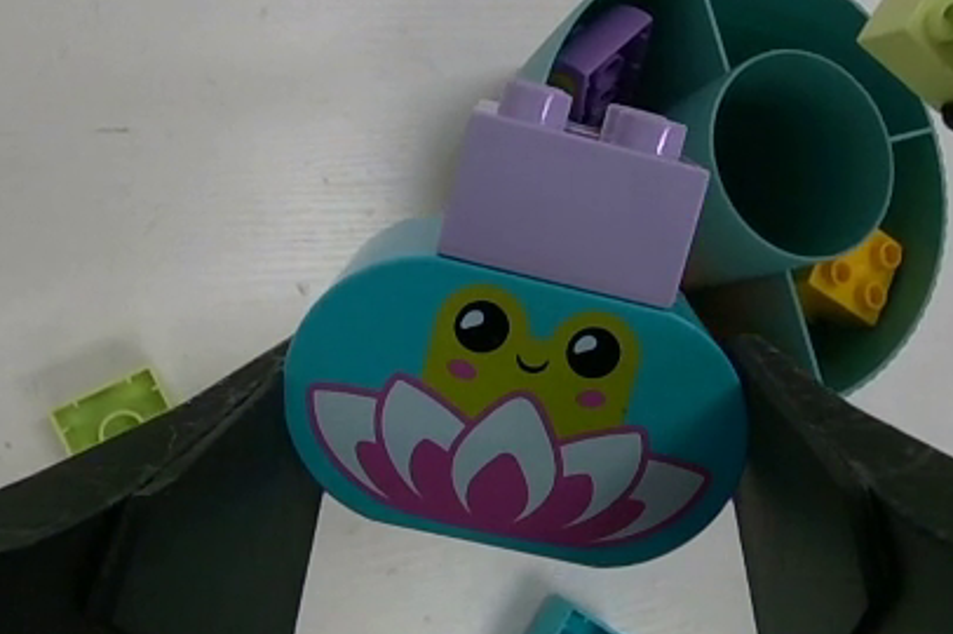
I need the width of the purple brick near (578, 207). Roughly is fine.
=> about 2 cm
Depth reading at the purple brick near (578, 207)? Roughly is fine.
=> about 12 cm
